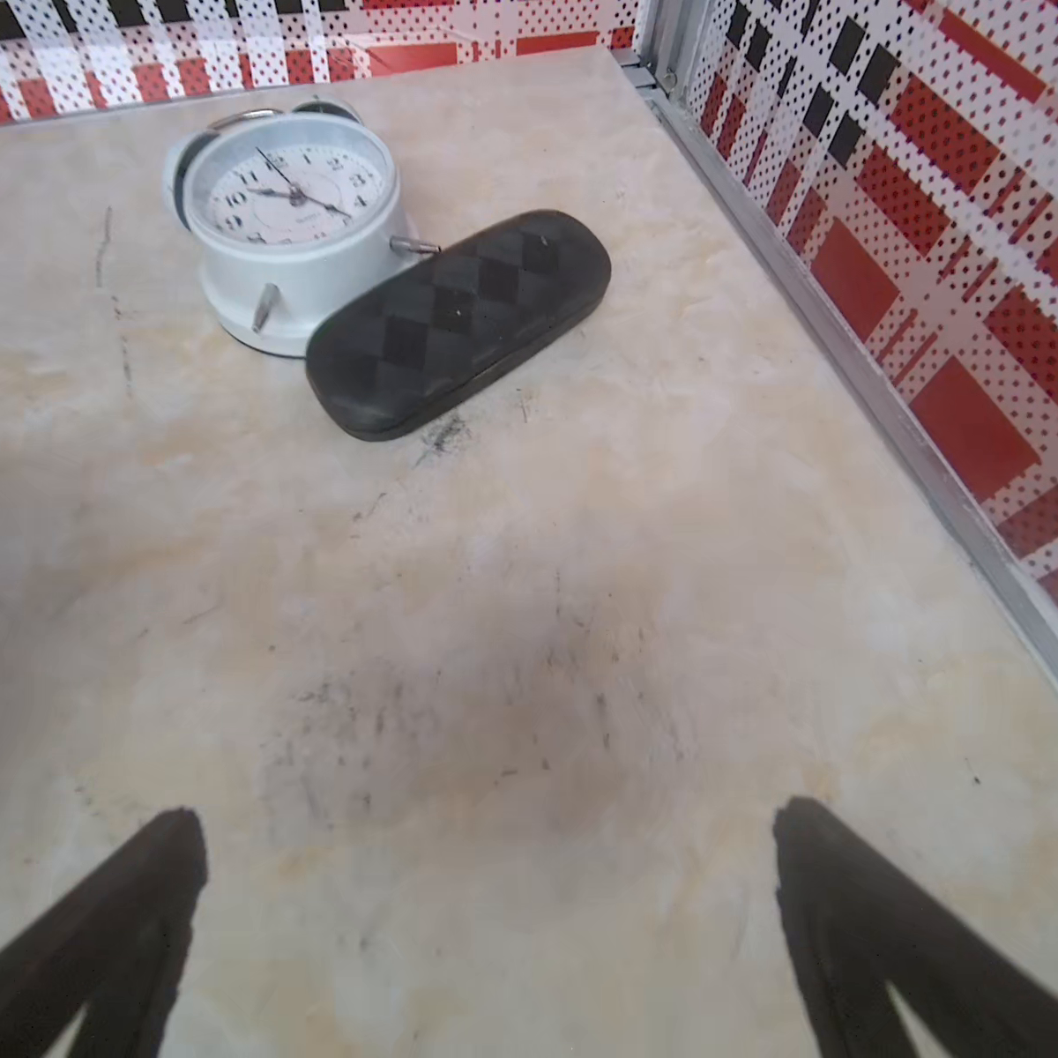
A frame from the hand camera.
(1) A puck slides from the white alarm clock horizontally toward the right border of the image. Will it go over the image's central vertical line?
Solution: Yes.
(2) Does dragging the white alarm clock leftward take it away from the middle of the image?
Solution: Yes.
